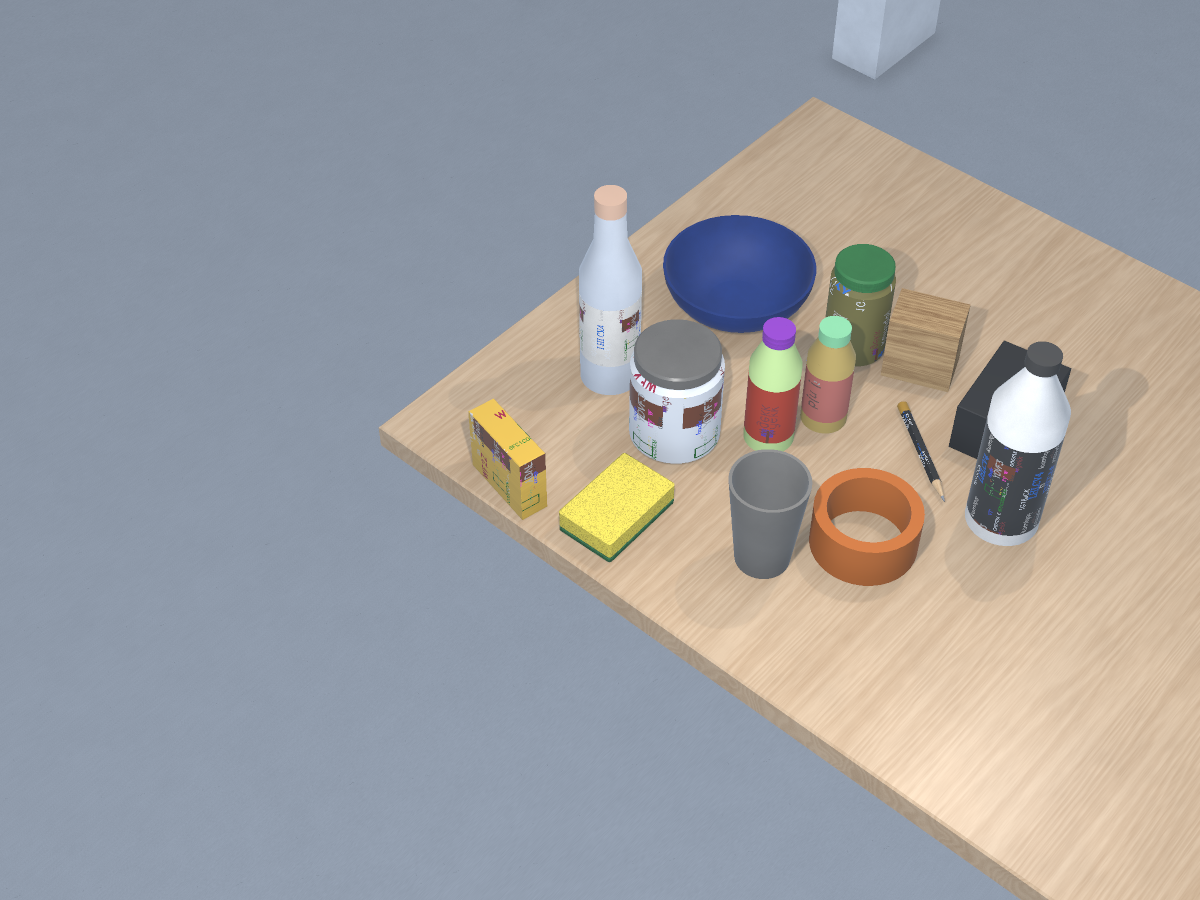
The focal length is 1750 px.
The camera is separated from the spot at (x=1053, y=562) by 5.2 feet.
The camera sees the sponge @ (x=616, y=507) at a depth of 5.3 feet.
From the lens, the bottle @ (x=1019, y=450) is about 5.0 feet away.
